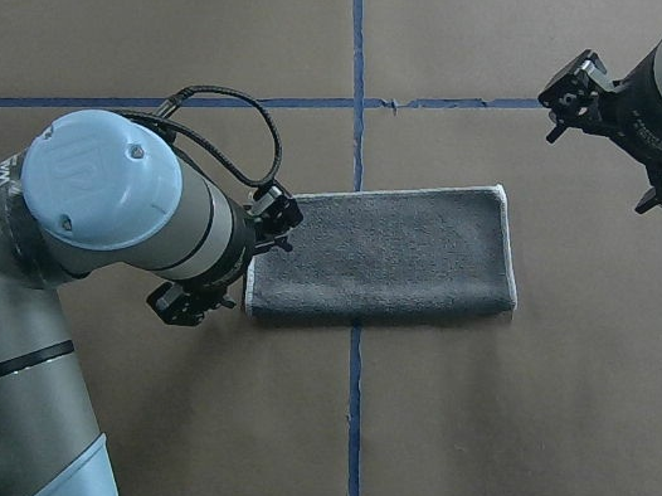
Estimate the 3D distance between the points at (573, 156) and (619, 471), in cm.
30.2
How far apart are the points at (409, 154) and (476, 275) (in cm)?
14.3
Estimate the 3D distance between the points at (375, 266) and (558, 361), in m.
0.189
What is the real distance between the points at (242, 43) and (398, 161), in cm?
21.3
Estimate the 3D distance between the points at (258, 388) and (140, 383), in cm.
10.7
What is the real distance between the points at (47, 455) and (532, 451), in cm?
43.5
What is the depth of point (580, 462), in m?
0.776
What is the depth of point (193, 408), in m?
0.789
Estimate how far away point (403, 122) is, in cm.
89.3
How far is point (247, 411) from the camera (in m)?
0.788
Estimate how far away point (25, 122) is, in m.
0.888
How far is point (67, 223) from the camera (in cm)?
47.8
